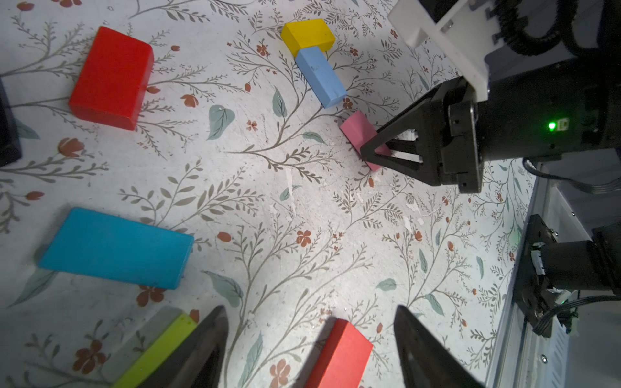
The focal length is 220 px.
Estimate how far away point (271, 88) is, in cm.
21.4
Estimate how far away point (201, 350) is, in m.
0.073
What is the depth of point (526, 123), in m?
0.144
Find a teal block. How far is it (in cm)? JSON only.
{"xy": [117, 248], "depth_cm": 11.6}
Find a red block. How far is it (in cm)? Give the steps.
Pixel: (338, 353)
Endpoints: (320, 351), (363, 372)
Apparent size = √((363 - 320)² + (372 - 351)²) = 48 px
True size ≈ 3.3 cm
Distance = focal length · true size / apparent size = 220 · 3.3 / 48 = 15.1 cm
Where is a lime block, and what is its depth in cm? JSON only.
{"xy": [157, 350], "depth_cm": 11.1}
